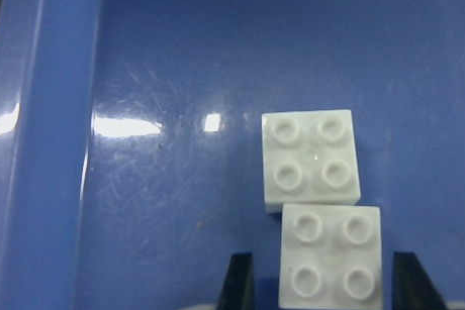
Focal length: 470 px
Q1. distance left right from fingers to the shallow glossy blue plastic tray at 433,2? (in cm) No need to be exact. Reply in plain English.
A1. The left-right offset of the shallow glossy blue plastic tray with respect to the end effector is 5 cm right.

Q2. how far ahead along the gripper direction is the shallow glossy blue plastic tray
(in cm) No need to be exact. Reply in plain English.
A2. Looking down the gripper's axis, the fingertips are behind the shallow glossy blue plastic tray by 6 cm.

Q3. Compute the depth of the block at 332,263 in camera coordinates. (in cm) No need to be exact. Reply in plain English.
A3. The distance between the camera and the block at 332,263 comes out to 15 cm.

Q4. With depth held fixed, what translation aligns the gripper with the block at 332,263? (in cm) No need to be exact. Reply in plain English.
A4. To face the block at 332,263 head-on, the hand should translate 0 cm right and 1 cm up.

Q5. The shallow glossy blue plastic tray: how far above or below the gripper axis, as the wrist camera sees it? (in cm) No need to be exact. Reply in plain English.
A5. Seen from the wrist camera, the shallow glossy blue plastic tray sits off the gripper axis vertically, at 10 cm up.

